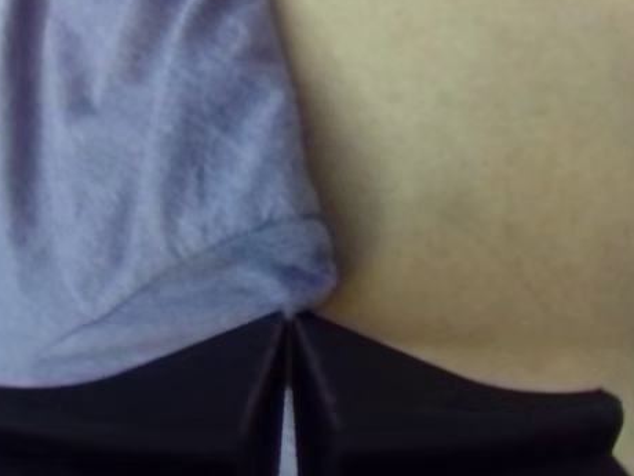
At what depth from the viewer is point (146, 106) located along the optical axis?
0.124 meters

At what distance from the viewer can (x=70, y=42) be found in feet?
0.454

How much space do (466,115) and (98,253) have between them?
4.40 inches

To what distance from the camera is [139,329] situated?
0.439 feet

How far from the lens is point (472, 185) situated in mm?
103

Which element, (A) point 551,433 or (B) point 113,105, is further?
(B) point 113,105

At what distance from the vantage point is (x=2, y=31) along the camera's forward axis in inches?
5.86

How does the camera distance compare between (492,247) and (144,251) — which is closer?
(492,247)

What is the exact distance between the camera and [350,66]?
0.363 feet

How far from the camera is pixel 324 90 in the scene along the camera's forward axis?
11.3cm

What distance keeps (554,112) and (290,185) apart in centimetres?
6.4

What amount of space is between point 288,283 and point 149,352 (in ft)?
0.177

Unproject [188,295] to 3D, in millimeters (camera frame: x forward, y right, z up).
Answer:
(124, -34, -16)

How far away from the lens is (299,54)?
0.113 m

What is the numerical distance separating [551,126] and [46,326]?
0.175 metres

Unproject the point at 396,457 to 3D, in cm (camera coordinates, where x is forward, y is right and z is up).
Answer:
(3.8, 0.7, -1.9)

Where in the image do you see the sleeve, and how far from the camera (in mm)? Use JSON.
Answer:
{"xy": [211, 291], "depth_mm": 121}

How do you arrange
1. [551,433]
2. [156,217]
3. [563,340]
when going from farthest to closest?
[156,217]
[563,340]
[551,433]
